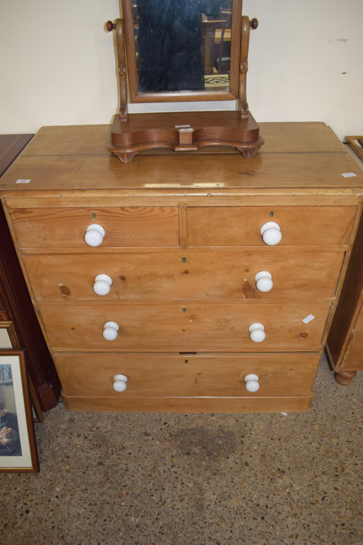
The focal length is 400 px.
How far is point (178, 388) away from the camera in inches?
68.6

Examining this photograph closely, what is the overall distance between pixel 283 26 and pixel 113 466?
6.14 ft

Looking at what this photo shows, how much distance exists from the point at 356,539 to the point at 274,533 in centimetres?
29

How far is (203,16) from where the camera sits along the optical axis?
1343mm

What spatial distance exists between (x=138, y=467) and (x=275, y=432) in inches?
24.0

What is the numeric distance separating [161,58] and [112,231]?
648 millimetres

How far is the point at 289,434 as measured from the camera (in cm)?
174

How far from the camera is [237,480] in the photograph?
1595 millimetres

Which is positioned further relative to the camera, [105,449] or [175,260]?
[105,449]

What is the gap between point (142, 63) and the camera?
141cm

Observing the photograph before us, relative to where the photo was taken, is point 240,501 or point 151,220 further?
point 240,501

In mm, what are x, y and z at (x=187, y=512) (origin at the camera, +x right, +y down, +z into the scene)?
(22, 910, 1507)

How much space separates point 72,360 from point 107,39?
1.27 meters

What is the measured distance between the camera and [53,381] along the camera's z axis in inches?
72.7

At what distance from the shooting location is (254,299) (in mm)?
1452

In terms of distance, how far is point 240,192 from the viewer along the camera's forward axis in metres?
1.21

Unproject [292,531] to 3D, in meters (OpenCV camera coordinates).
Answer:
(0.40, 0.94, 1.45)

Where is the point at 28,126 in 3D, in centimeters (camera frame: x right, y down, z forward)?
(-66, -63, 171)

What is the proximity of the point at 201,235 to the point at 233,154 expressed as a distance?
0.32 metres

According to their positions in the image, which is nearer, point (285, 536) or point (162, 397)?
point (285, 536)

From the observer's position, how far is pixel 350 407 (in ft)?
6.04
